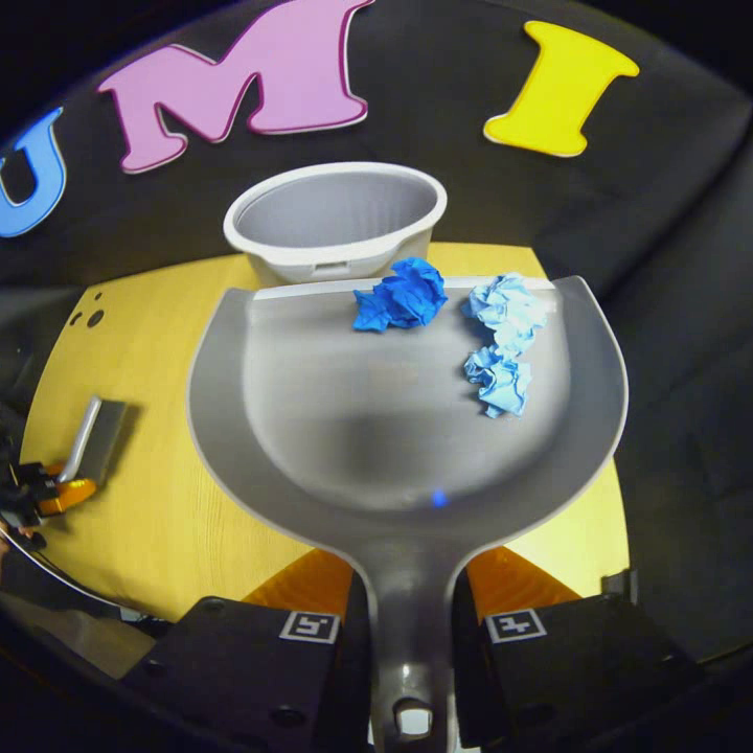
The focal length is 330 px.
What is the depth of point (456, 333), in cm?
17.9
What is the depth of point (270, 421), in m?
0.16
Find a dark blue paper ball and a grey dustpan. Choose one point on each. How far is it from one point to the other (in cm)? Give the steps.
Dark blue paper ball: at (402, 296), depth ≈ 16.4 cm
Grey dustpan: at (381, 439), depth ≈ 16.2 cm
Gap in the image plane ≈ 8.2 cm
Depth gap = 16.4 - 16.2 = 0.2 cm
Distance = √(gap in the image plane² + depth gap²) = √(8.2² + 0.2²) = 8.2 cm
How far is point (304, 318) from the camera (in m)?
0.18
